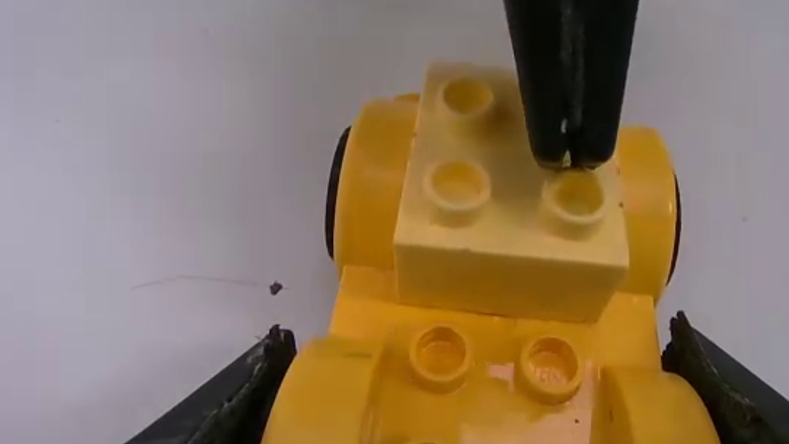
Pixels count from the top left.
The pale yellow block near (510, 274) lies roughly 2.3 centimetres from the fingertips.
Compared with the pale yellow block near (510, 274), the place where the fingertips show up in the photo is lower.
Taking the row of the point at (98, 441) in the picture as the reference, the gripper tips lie above it.
